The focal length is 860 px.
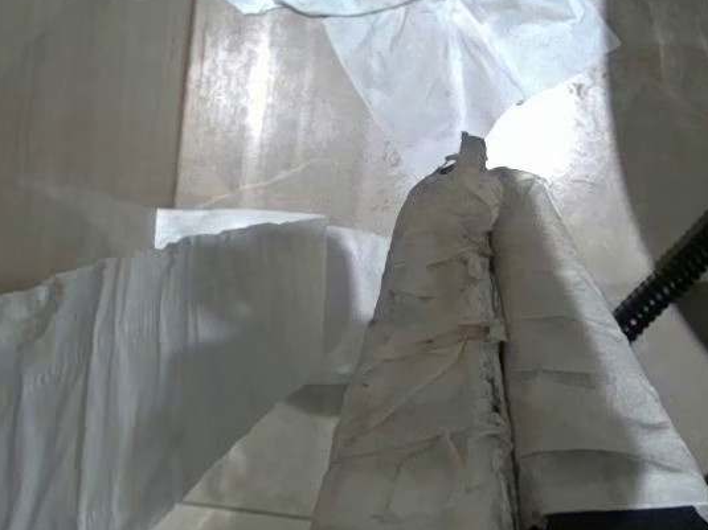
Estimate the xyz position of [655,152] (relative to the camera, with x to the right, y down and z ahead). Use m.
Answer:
(0.211, -0.078, 0.594)

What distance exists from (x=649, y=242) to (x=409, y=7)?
0.23m

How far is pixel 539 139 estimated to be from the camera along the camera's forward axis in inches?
23.45

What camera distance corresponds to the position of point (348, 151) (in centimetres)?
60.6

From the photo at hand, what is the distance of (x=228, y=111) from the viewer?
1.990 feet

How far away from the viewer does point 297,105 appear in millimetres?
604

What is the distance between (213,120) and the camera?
1.992 ft

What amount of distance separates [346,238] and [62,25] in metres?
0.24

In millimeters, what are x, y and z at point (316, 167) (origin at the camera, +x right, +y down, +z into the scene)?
(-24, -69, 608)

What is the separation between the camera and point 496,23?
0.59m

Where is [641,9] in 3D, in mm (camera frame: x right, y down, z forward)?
(199, -176, 586)

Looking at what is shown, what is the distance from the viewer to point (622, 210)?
59.8 centimetres

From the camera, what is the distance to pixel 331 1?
59.2 centimetres

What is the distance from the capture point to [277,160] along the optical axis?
1.996 ft

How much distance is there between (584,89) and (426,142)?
4.51 inches

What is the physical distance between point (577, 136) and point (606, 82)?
1.66 inches

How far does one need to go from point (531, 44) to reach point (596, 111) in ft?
0.21
